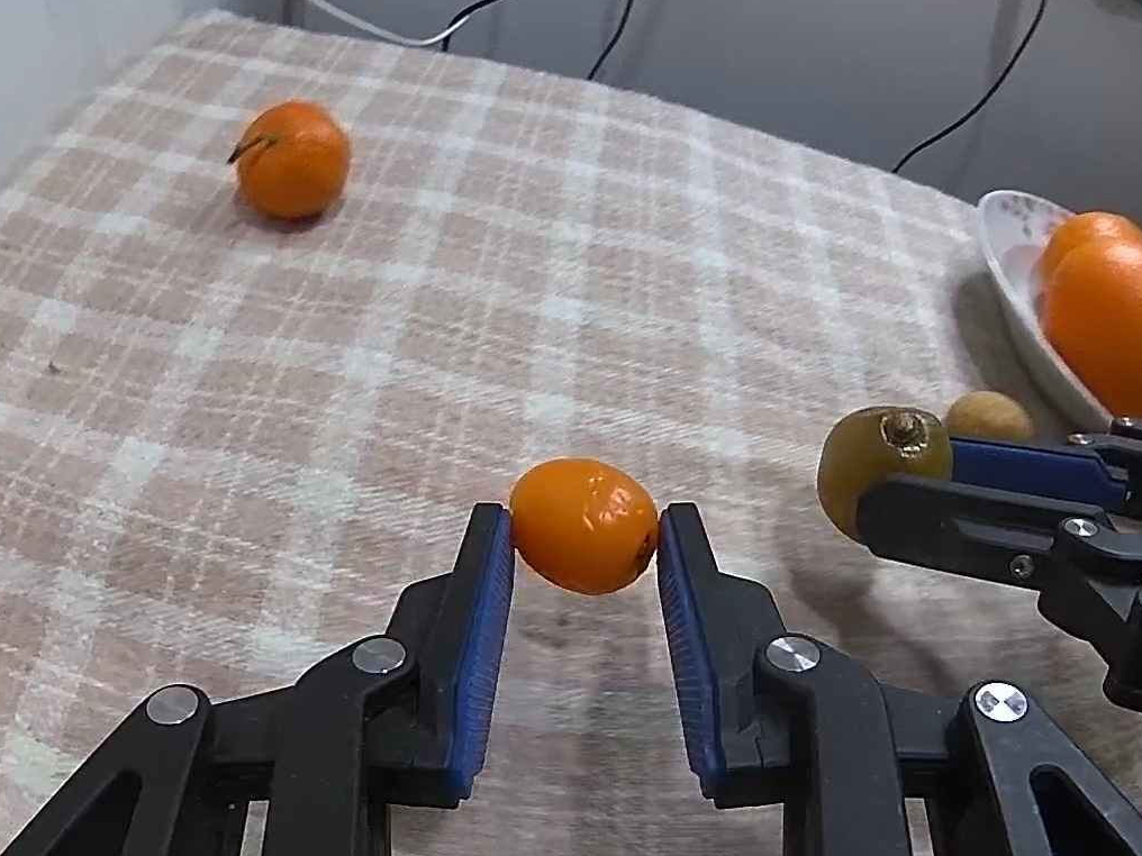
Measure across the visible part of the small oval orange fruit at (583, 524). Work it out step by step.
Actual size ~ 2.4 cm
Endpoints: (583, 458), (583, 594)
Apparent size = 594 - 458 = 136 px
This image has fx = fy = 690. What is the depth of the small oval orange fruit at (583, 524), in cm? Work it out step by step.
Depth = focal length * actual size / apparent size = 690 * 2.4 / 136 = 12.2 cm
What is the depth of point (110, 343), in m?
0.155
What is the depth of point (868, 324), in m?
0.243
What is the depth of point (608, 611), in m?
0.144
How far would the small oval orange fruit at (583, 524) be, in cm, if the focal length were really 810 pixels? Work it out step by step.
Depth = focal length * actual size / apparent size = 810 * 2.4 / 136 = 14.3 cm
